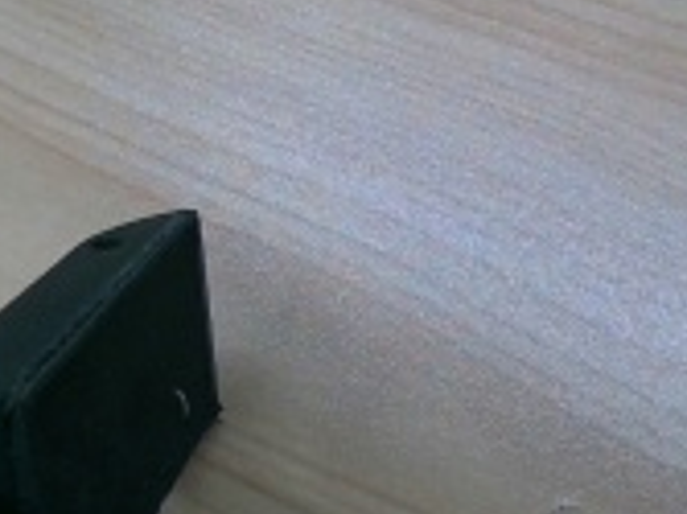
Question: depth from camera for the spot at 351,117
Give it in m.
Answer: 0.123 m.

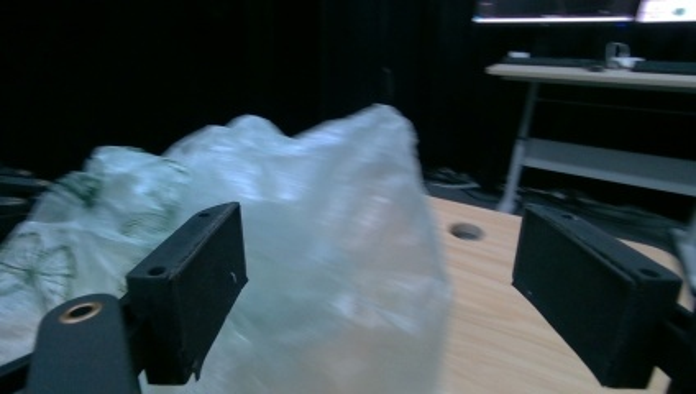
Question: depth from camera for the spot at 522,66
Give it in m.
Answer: 1.377 m.

